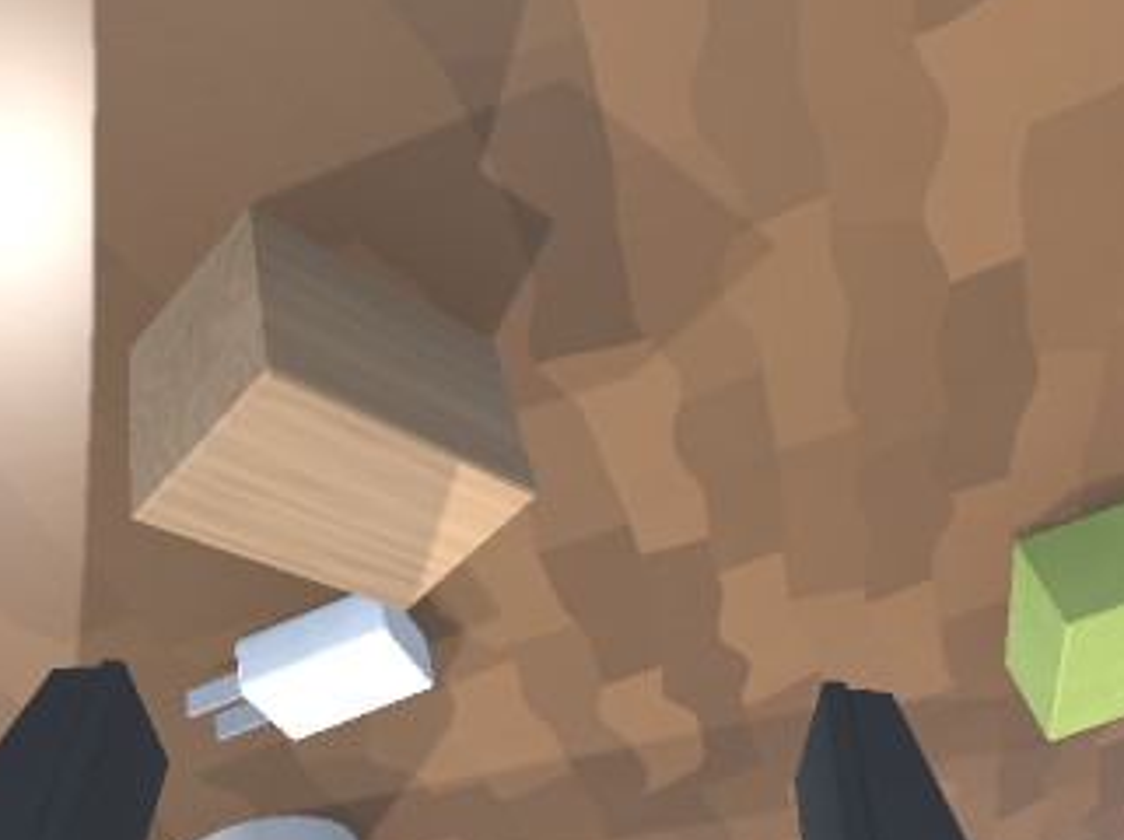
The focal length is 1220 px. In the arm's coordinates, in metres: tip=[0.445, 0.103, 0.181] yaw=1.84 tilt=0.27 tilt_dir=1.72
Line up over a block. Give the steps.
Block: at (320, 421)
Where the gripper would land: (340, 97)
Gap right in the picture ≈ -0.012 m
Gap up in the picture ≈ -0.028 m
Picture right, in the arm's axes = (cos(yaw), sin(yaw)) = (cos(1.84), sin(1.84)) = (-0.266, 0.964)
Picture up, in the arm's axes = (-sin(yaw), cos(yaw)) = (-0.964, -0.266)
Move = gap right · picture right + gap up · picture up = -0.012 · (-0.266, 0.964) + (-0.028) · (-0.964, -0.266) = (0.030, -0.004) m
Goal = tip + move = (0.445, 0.103) + (0.030, -0.004) = (0.475, 0.099) m
Distance to move = √(0.030² + (-0.004)²) = 0.030 m
Lined up already (within 0.02 m)? 0.030 ≥ 0.02, so no
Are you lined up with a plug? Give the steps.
Plug: at (320, 670)
Where the gripper would land: (340, 97)
Gap right in the picture ≈ -0.023 m
Gap up in the picture ≈ -0.129 m
Picture right, in the arm's axes = (cos(yaw), sin(yaw)) = (cos(1.84), sin(1.84)) = (-0.266, 0.964)
Picture up, in the arm's axes = (-sin(yaw), cos(yaw)) = (-0.964, -0.266)
Move = gap right · picture right + gap up · picture up = -0.023 · (-0.266, 0.964) + (-0.129) · (-0.964, -0.266) = (0.130, 0.012) m
Goal = tip + move = (0.445, 0.103) + (0.130, 0.012) = (0.575, 0.115) m
Distance to move = √(0.130² + 0.012²) = 0.131 m
Lined up (within 0.02 m)? 0.131 ≥ 0.02, so no
